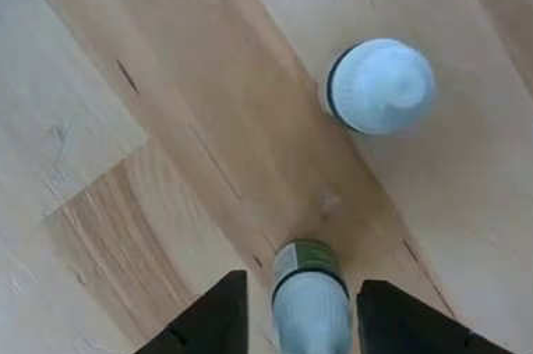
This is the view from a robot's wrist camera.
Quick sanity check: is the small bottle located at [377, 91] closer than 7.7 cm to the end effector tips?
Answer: Yes
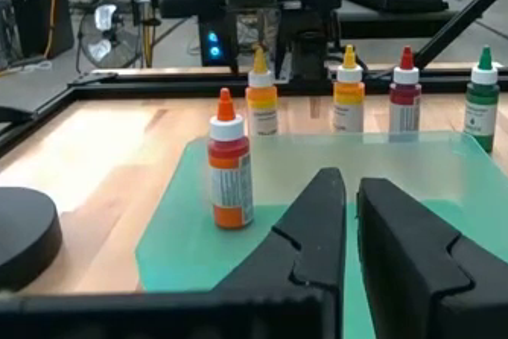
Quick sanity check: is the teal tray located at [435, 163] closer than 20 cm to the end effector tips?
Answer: No
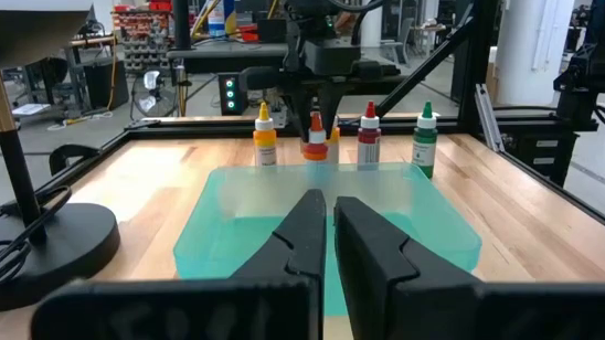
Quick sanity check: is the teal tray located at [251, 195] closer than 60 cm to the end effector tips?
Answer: Yes
